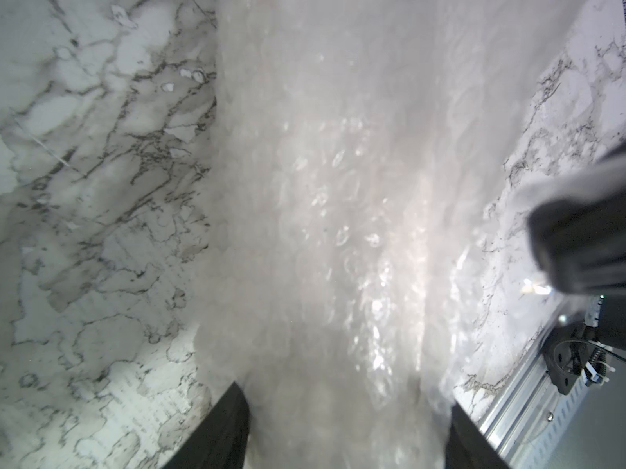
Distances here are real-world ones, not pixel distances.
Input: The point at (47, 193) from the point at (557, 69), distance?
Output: That's roughly 14.7 inches.
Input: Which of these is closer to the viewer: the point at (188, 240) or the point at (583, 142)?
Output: The point at (188, 240) is closest.
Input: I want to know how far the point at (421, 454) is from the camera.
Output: It's 3.0 inches away.
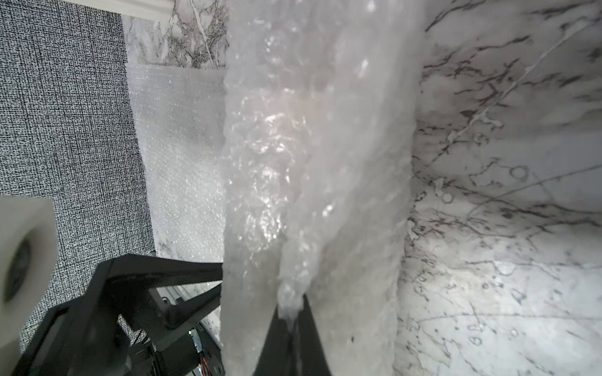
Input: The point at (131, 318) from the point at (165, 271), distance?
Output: That's roughly 1.2 inches.
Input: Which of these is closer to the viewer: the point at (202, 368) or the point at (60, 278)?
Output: The point at (202, 368) is closest.
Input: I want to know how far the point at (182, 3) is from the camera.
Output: It's 11.3 inches away.
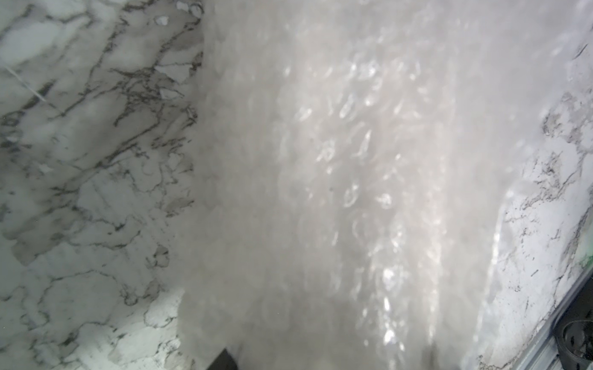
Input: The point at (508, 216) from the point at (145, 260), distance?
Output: That's roughly 9.3 inches.
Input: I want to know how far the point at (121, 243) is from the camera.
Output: It's 4.6 inches away.
